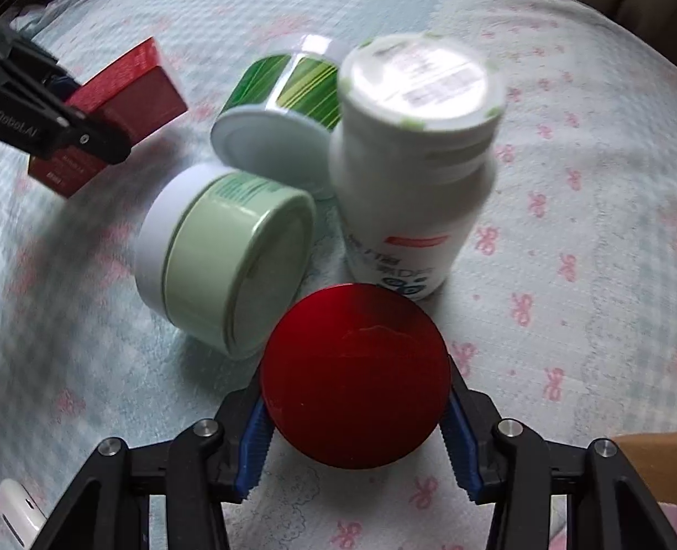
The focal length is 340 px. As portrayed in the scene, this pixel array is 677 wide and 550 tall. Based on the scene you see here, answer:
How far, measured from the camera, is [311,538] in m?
0.113

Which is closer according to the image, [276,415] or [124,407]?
[276,415]

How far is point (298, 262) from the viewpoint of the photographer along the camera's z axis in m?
0.139

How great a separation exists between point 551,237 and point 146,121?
0.782ft

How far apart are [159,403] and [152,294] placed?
67 millimetres

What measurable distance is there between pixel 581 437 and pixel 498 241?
4.28 inches

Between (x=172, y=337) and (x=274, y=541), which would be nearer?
(x=274, y=541)

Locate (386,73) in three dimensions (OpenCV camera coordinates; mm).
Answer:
(10, -44, 64)

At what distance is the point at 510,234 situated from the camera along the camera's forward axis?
6.12 inches

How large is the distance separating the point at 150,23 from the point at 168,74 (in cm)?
25.2

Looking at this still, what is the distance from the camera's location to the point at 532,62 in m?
0.207

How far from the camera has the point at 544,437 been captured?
12.1 cm

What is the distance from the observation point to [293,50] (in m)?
0.125

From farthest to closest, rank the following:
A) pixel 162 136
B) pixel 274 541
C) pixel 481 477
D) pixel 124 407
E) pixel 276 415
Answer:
pixel 162 136 → pixel 124 407 → pixel 274 541 → pixel 276 415 → pixel 481 477

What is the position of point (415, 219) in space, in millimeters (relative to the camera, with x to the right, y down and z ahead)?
(19, -14, 83)

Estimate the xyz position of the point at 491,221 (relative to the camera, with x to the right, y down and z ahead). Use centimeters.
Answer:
(7.8, -2.7, 15.9)

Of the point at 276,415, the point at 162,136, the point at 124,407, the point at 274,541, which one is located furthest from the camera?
the point at 162,136

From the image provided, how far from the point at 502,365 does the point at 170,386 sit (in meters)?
0.153

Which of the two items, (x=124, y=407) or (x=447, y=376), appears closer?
(x=447, y=376)

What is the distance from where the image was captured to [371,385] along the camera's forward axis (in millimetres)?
84

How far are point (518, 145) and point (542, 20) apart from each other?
0.755ft

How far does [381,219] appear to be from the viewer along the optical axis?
3.41 inches

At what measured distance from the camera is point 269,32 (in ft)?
0.751
